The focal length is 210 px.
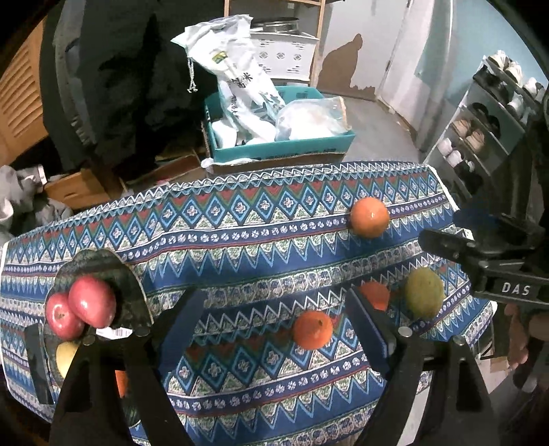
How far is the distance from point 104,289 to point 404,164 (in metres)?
0.59

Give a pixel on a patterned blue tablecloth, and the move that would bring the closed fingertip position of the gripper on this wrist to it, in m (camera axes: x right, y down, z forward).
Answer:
[260, 233], offset (-0.018, -0.032, 0.167)

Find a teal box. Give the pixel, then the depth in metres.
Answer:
(285,148), 0.440 metres

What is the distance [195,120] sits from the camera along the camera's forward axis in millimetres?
486

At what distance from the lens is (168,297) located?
22.0cm

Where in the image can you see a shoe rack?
(480,137)

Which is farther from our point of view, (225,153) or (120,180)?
(120,180)

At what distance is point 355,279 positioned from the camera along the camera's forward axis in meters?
0.29

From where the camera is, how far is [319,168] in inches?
13.75

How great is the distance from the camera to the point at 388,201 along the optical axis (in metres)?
0.36

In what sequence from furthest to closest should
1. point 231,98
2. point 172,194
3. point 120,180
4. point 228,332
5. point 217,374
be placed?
point 120,180
point 231,98
point 172,194
point 228,332
point 217,374

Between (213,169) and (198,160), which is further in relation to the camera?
(198,160)

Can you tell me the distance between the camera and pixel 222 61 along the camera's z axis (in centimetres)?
31.8

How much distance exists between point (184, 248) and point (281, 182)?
17.8cm

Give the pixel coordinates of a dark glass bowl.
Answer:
(103, 271)

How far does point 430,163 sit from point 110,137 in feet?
4.88

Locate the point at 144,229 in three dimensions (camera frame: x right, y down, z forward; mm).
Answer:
(-195, -4, 278)

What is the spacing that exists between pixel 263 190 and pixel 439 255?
0.26 meters

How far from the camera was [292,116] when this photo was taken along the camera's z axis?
1.491 ft

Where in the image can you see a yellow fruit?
(67,357)

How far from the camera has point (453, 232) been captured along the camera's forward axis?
1.079 ft

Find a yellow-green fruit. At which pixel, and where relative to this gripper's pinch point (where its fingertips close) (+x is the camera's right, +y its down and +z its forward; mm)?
(423, 291), offset (209, 49, 99)

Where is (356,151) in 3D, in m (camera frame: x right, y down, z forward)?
(0.451, -0.434, 1.023)
